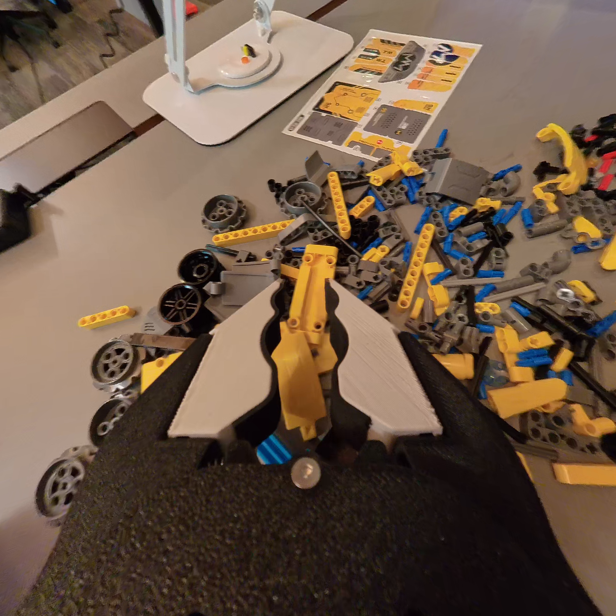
For this image, determine the depth of the sticker sheet @ <383, 96>. Measure in inches. Digits only.
10.4
Please tell me the depth of the spot at pixel <467, 194> as seen from the camera. Measure in inches. Digits only.
7.6
Check whether the yellow brick assembly @ <311, 300> lies at a greater depth than the spot at pixel <437, 38>.
no
Calculate the distance from the sticker sheet @ <383, 96> to the grey table @ <133, 206>. Measure in inches. Digits only.
10.7
What's the camera depth reading for the grey table @ <133, 206>? Measure in inches. Digits only.
9.8
Give an estimate of the distance between the spot at pixel <335, 262> and the yellow brick assembly @ <311, 300>. Measure in inches. Digits only.
1.3
camera distance: the spot at pixel <260, 457> less than the spot at pixel <141, 95>?
yes
